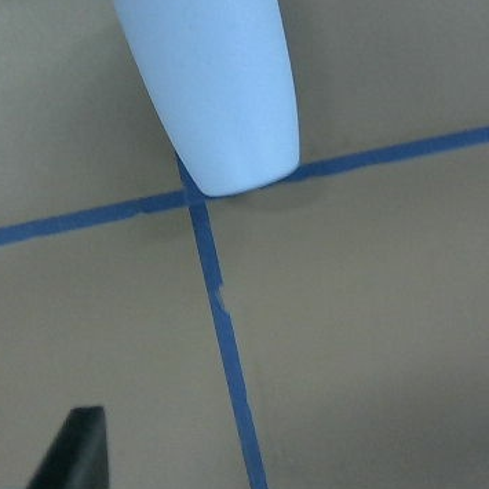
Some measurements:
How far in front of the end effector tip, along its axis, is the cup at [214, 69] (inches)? I'd say 5.5 in.
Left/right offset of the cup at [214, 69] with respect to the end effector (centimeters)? 2.9 cm to the left.
